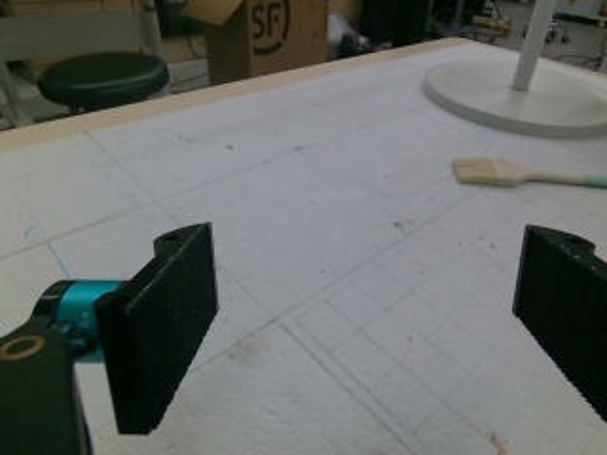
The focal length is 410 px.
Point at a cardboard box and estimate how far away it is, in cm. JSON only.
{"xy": [266, 33], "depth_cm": 167.0}
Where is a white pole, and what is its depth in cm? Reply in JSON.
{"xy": [528, 63], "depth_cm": 43.8}
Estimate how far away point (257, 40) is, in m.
1.646
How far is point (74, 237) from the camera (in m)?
0.233
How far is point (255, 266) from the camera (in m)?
0.225
